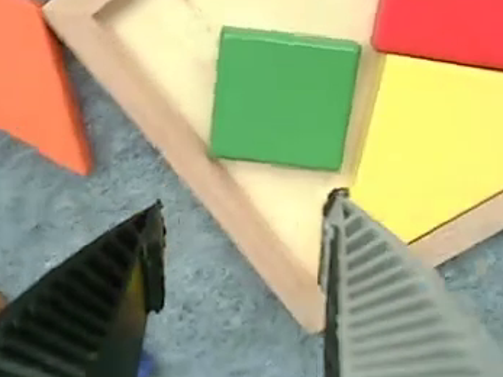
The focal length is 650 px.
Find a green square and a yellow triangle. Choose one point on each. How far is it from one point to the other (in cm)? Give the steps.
Green square: pixel (283, 89), depth: about 16.7 cm
Yellow triangle: pixel (457, 132), depth: about 16.8 cm
Gap in the image plane: about 4.6 cm
Depth gap = 16.8 - 16.7 = 0.1 cm
Straight-line distance = sqrt(gap in the image plane^2 + depth gap^2) = sqrt(4.6^2 + 0.1^2) = 4.6 cm
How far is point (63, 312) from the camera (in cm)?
9.8
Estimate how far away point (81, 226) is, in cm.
19.7
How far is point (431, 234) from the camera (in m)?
0.180
